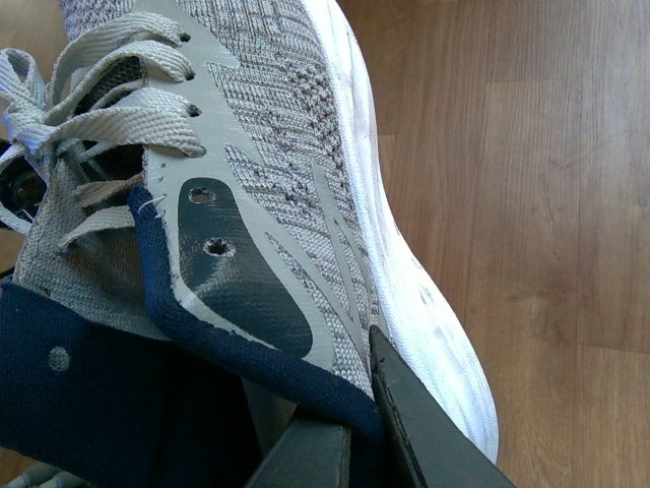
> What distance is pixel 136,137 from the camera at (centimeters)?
Approximately 8.4 centimeters.
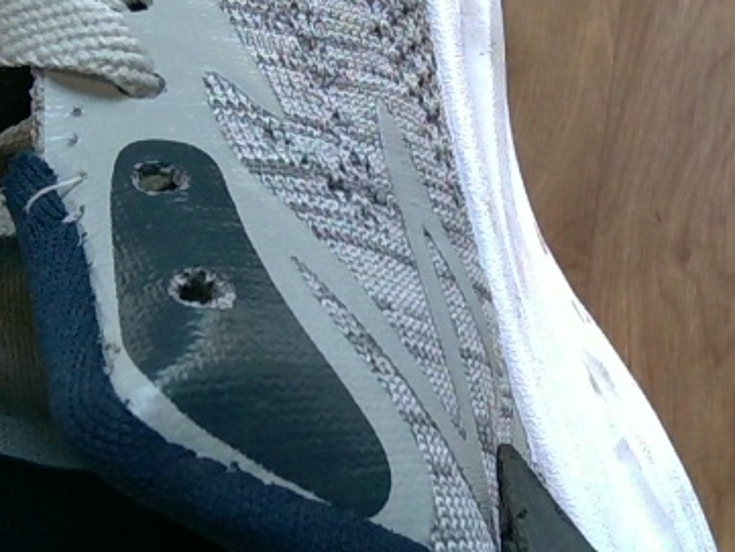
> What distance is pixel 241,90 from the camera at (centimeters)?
Approximately 9.2 centimeters.
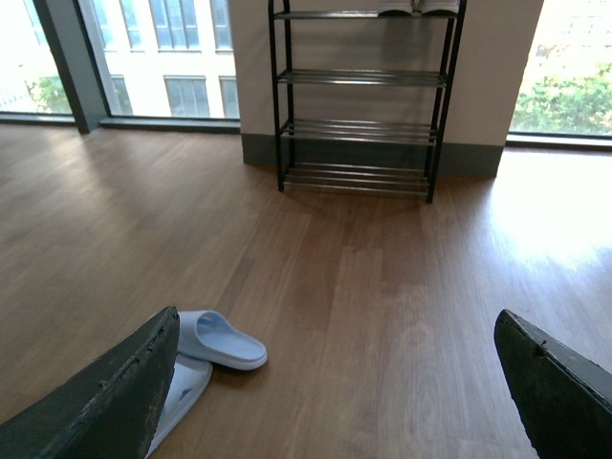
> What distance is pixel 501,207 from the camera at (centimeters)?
Approximately 123.1 centimeters.
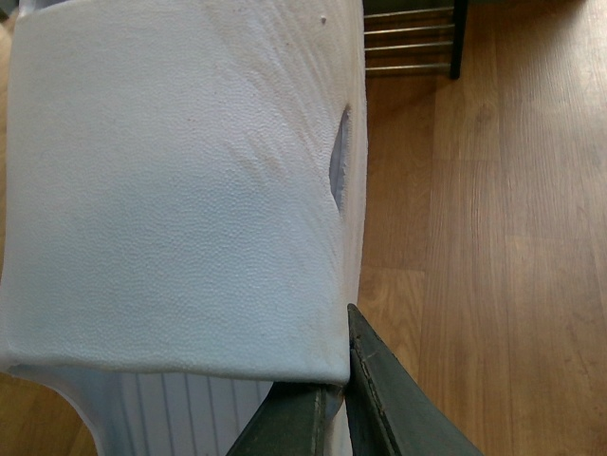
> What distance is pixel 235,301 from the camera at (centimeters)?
Approximately 6.4 centimeters.
